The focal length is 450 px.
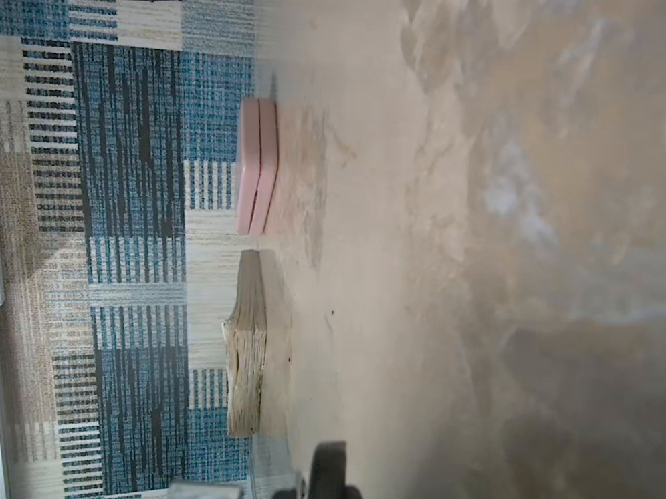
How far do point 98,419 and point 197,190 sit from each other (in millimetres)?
388

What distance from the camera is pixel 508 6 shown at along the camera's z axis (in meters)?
0.09

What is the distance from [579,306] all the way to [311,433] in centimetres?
21.7

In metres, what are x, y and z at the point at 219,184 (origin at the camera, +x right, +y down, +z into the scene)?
(-0.176, -0.093, 0.688)

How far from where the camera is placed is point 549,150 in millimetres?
75

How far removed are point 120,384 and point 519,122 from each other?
30.43 inches

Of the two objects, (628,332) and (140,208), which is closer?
(628,332)

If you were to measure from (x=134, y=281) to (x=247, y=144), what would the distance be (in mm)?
417

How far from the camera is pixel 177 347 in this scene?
0.73m

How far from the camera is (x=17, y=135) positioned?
60.5 centimetres

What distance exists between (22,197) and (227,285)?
12.35 inches

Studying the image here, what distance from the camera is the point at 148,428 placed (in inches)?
29.28

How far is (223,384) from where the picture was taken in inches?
29.95

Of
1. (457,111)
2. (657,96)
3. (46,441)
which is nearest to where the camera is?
(657,96)

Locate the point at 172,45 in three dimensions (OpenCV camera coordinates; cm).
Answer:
(-22.8, -27.0, 63.1)

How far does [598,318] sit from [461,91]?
0.180 ft

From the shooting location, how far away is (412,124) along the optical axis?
12.4 centimetres

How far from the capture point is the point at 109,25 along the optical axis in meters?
0.61

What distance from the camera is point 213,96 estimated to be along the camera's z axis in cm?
65.9

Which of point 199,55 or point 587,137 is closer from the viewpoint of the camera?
point 587,137

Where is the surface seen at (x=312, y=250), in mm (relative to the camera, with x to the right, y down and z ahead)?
(-12, 0, 252)

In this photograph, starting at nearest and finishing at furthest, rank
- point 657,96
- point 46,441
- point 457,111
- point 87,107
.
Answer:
point 657,96, point 457,111, point 87,107, point 46,441

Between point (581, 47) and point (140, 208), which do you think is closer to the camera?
point (581, 47)
